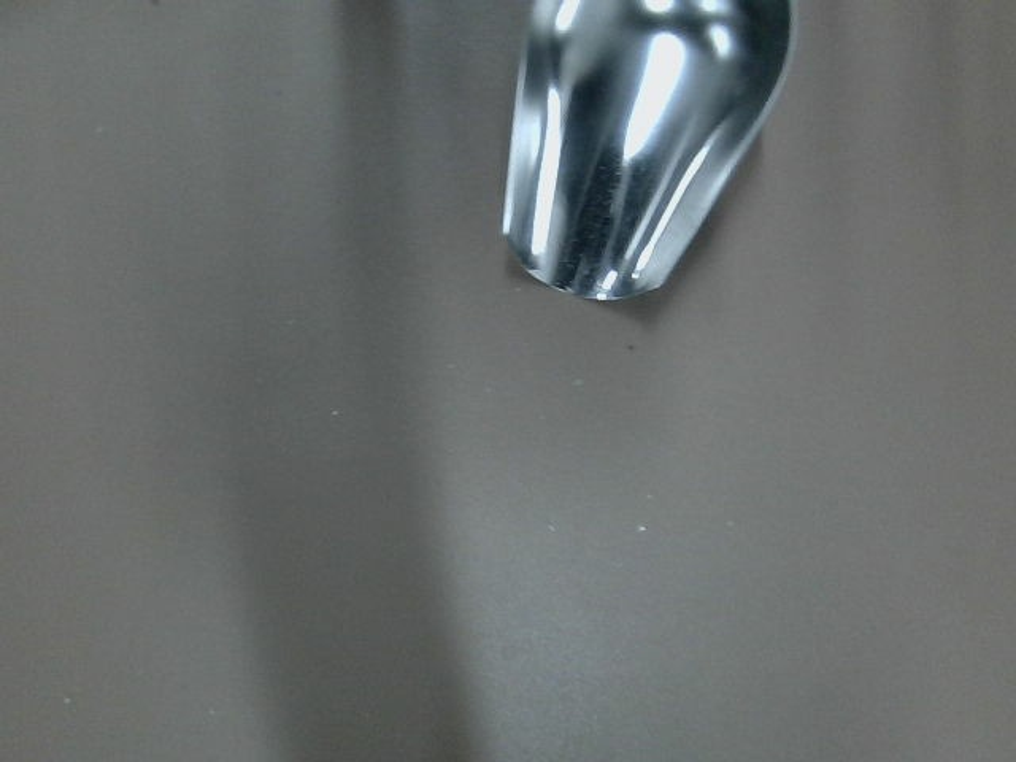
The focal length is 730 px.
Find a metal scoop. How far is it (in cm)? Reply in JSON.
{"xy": [643, 99], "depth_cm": 28.1}
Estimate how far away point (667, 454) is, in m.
0.321
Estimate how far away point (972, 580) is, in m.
0.323
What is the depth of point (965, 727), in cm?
32.7
